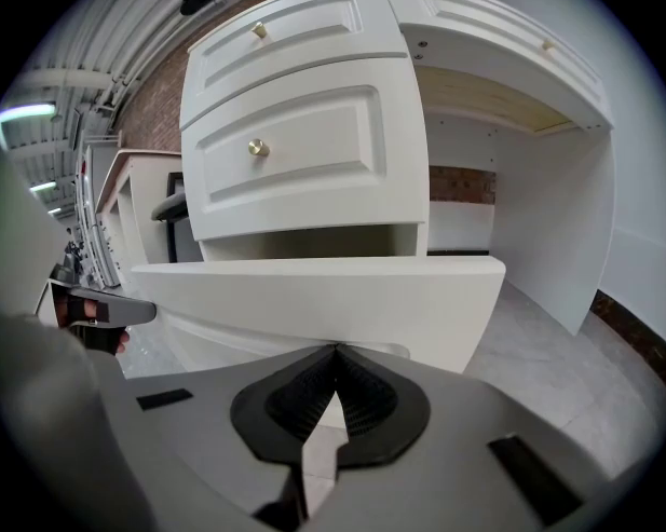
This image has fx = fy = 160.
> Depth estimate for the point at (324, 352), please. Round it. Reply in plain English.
Around 0.09 metres.
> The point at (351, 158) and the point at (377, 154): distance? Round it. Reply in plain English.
Somewhere around 0.03 metres.
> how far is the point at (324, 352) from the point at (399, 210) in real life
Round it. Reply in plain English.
About 0.16 metres apart.
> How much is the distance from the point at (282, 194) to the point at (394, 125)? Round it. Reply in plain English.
It comes to 0.16 metres.
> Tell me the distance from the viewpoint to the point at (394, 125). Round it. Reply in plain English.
Around 0.14 metres.
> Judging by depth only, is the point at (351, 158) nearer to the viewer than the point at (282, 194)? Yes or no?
yes
